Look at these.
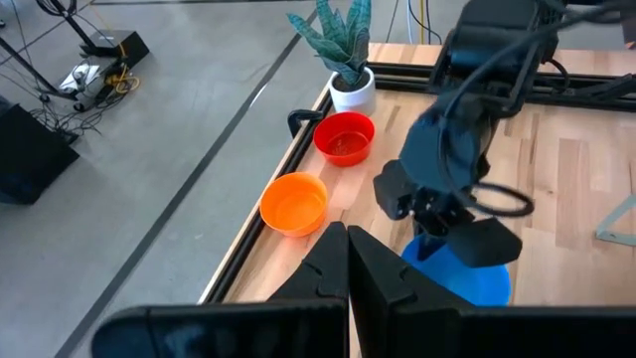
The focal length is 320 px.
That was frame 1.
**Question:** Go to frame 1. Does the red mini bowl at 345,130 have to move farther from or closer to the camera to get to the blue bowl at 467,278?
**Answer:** Closer.

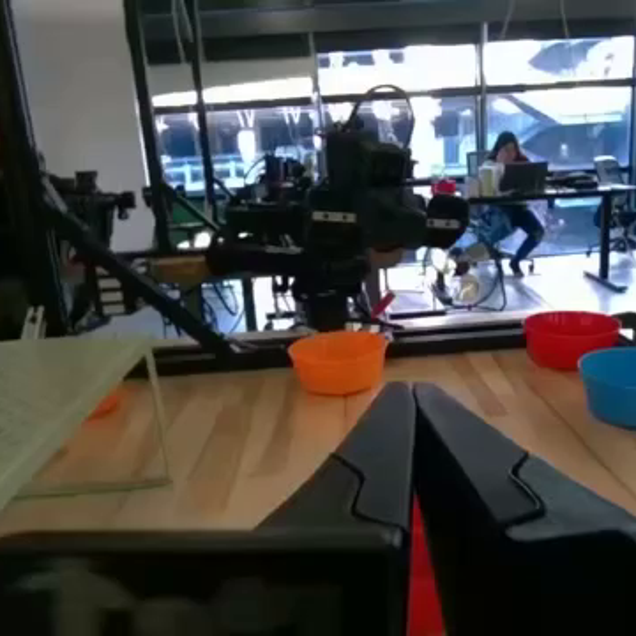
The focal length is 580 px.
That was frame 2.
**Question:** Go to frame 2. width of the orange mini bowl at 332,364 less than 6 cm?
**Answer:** No.

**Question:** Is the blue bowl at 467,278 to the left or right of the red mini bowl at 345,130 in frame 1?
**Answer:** Right.

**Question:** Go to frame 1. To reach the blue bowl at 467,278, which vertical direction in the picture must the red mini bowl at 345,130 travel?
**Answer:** Down.

